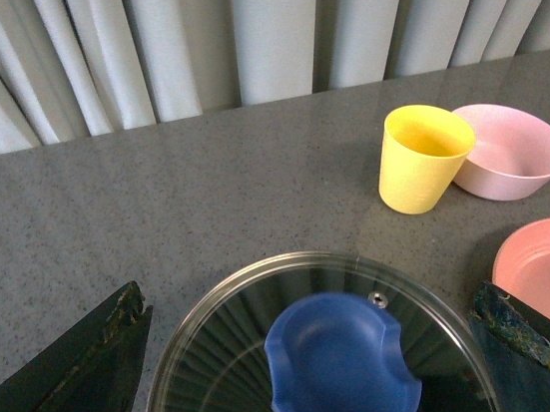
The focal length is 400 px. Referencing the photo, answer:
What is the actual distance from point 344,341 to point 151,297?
0.21 m

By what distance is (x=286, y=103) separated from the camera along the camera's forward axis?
1.771 ft

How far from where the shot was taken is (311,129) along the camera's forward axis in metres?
0.50

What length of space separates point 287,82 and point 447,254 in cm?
30.0

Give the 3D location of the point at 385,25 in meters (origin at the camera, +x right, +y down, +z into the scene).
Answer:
(0.140, -0.228, 0.503)

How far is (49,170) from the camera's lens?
441mm

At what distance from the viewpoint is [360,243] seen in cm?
36.7

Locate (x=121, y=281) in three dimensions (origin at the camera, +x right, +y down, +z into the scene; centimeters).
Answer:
(-13.1, 6.5, 33.7)

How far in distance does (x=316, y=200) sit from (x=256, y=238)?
0.08 meters

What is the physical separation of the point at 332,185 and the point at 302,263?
0.19m

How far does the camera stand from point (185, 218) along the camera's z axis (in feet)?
1.28

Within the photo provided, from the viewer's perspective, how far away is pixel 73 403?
69 mm

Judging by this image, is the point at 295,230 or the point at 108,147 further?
the point at 108,147

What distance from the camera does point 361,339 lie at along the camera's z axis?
165mm

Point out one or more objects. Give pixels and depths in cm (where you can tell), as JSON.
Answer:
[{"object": "blue knob", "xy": [341, 367], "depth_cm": 15.8}, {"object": "lid", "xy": [215, 357]}]

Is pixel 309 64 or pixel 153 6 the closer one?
pixel 153 6

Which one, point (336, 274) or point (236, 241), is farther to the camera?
point (236, 241)

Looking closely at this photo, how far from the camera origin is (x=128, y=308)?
86mm
